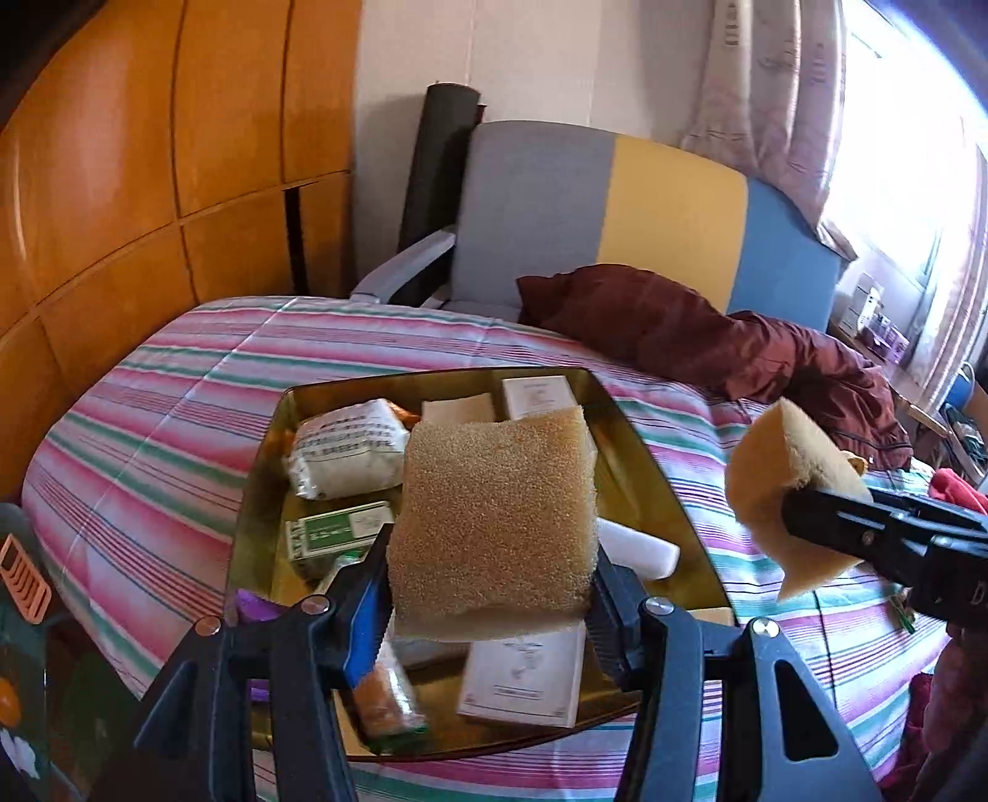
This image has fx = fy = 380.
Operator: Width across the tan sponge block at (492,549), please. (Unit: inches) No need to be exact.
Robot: 2
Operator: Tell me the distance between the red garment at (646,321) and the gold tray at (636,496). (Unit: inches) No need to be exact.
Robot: 9
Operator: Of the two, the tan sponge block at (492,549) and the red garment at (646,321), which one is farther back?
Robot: red garment
